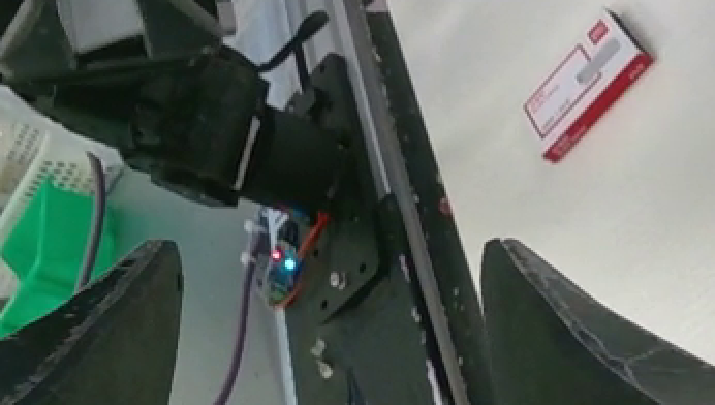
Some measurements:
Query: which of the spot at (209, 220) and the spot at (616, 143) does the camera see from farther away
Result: The spot at (209, 220)
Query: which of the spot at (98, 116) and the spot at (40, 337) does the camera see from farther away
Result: The spot at (98, 116)
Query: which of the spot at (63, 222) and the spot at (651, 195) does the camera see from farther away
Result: The spot at (63, 222)
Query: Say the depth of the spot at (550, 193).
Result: 0.433 metres
